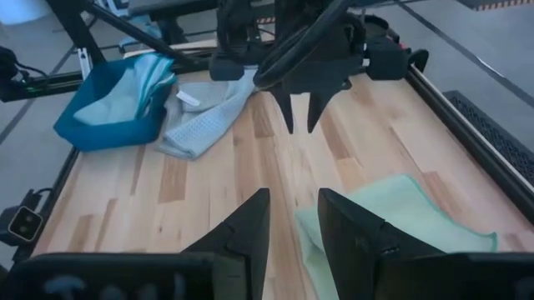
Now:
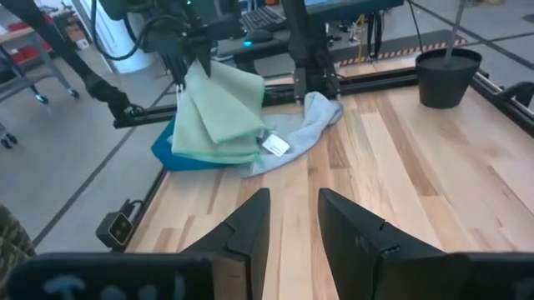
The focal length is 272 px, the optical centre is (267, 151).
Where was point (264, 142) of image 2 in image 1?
[188, 115]
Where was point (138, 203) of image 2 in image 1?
[47, 192]
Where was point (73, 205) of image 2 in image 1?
out of view
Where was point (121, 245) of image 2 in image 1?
[29, 242]
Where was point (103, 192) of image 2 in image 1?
[4, 174]
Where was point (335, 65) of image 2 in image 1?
[260, 23]
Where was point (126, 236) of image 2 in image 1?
[34, 231]
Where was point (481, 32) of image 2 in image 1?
out of view
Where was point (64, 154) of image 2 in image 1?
out of view
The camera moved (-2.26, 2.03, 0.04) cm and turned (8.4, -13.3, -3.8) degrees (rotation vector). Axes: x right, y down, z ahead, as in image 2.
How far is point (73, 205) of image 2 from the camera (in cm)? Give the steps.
In image 1: out of view, so can't triangulate
Estimated depth ≈ 200.6 cm
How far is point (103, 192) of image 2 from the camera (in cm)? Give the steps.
In image 1: (4, 174)
Lens distortion: small
Corrected for the turn = (4, 174) rotated by (-8.4, 13.3, 3.8) degrees = (100, 195)
Parallax in x = 100 - 103 = -3 px, too small to triangulate
Estimated depth ≈ 206.7 cm
